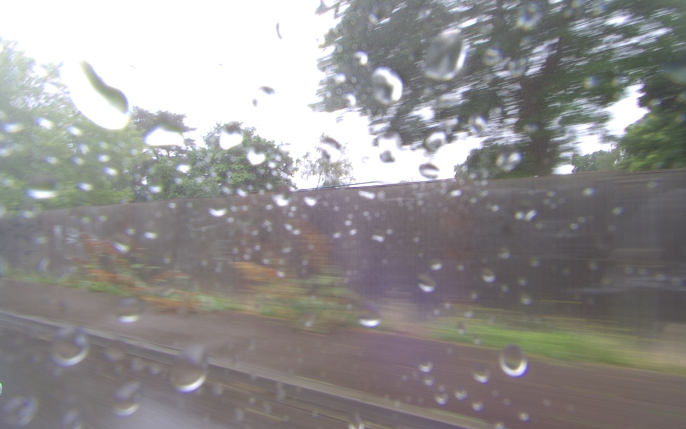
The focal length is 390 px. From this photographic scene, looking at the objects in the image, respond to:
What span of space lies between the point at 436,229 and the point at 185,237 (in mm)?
5515

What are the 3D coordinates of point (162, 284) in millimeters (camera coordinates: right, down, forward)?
(-4026, 1493, 8768)

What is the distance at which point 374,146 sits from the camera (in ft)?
48.3

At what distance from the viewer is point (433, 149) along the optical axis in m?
13.9

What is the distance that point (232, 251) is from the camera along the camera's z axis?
764 centimetres

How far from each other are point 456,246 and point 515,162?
12596 millimetres

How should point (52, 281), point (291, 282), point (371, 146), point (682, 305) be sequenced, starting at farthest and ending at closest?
point (371, 146)
point (52, 281)
point (291, 282)
point (682, 305)

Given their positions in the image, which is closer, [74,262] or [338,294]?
[338,294]

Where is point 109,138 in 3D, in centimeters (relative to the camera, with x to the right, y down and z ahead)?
(-968, -304, 1657)

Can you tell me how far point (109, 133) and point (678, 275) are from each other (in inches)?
701

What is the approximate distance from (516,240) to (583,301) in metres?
0.98

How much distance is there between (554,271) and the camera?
465cm

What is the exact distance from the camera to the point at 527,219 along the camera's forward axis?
480cm

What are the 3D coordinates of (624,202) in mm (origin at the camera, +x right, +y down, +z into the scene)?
(3025, -126, 4177)

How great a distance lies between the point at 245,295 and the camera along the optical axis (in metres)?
7.37

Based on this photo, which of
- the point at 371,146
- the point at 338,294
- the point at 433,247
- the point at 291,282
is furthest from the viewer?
the point at 371,146

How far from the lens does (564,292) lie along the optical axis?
4.61 metres

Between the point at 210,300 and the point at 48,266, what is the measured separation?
8048mm

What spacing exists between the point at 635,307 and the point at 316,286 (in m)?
4.32

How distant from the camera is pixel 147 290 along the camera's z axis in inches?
299

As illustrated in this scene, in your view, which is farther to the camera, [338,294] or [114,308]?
[114,308]

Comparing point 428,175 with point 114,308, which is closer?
point 428,175

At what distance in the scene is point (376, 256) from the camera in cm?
594
